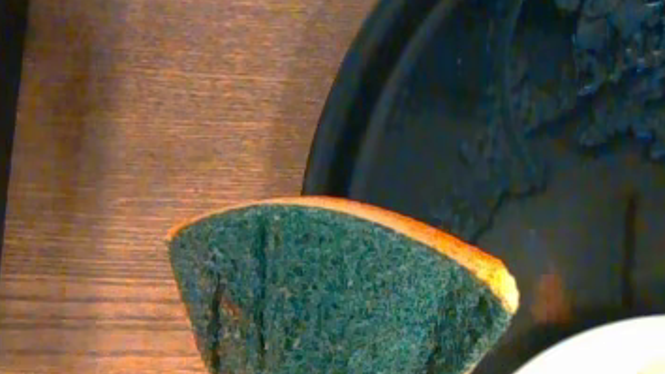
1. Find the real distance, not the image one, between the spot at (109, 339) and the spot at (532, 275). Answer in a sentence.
Measured point to point, the spot at (109, 339) and the spot at (532, 275) are 16.5 centimetres apart.
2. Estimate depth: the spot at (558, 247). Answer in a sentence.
Seen from the camera, the spot at (558, 247) lies at a depth of 23.4 centimetres.
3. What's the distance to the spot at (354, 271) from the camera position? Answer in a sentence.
The estimated depth of the spot at (354, 271) from the camera is 9.1 centimetres.
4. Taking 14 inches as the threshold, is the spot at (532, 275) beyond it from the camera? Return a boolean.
false
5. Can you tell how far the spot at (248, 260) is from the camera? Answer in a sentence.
The spot at (248, 260) sits 9.2 centimetres from the camera.
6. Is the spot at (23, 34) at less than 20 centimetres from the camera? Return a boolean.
false
